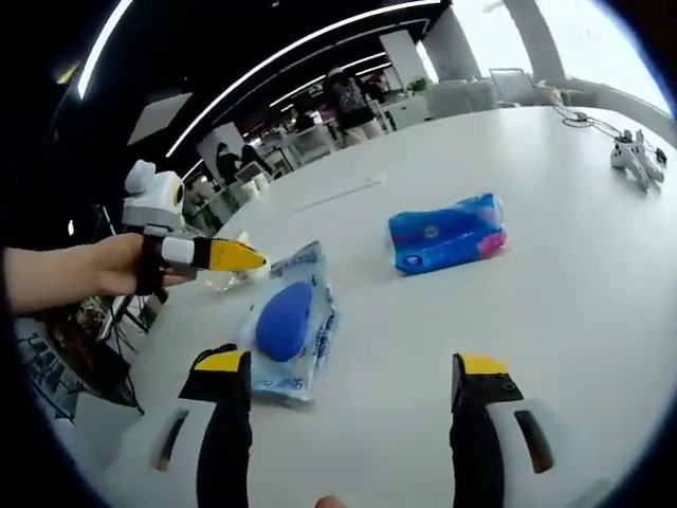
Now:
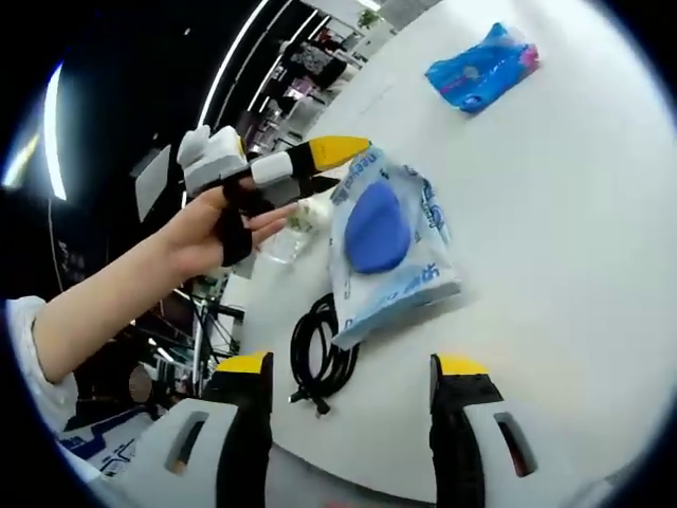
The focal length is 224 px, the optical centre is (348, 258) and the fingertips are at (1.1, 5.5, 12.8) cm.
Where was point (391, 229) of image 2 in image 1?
[291, 332]
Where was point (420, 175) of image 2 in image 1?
[332, 305]
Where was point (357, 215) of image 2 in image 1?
[278, 299]
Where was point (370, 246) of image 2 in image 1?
[273, 332]
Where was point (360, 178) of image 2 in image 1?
[297, 269]
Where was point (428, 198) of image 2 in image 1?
[326, 328]
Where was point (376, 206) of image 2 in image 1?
[292, 304]
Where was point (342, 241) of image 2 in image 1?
[260, 312]
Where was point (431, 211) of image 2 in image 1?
[321, 340]
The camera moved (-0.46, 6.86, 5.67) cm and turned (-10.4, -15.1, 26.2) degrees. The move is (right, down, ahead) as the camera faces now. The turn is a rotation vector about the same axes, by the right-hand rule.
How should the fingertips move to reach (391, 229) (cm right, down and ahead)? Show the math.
In image 1: (291, 332)
Lens distortion: too large to triangulate
Depth by eye: about 18.2 cm
Right of the camera = (x - centre x) * depth / focal length = (391 - 348) * 18.2 / 224 = 3.5 cm
Down from the camera = (y - centre y) * depth / focal length = (229 - 258) * 18.2 / 224 = -2.4 cm
From the fingertips = (right, down, depth) - fingertips = (3.5, -2.4, 18.2) - (1.1, 5.5, 12.8) = (2.4, -7.9, 5.4) cm
Would closing now pinch that exact spot? no
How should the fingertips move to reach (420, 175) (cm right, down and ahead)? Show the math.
In image 1: (332, 305)
Lens distortion: too large to triangulate
Depth by eye: about 17.7 cm
Right of the camera: about 6.2 cm
Down from the camera: about -7.2 cm
From the fingertips = (right, down, depth) - fingertips = (6.2, -7.2, 17.7) - (1.1, 5.5, 12.8) = (5.1, -12.7, 4.9) cm
Would closing now pinch that exact spot? no
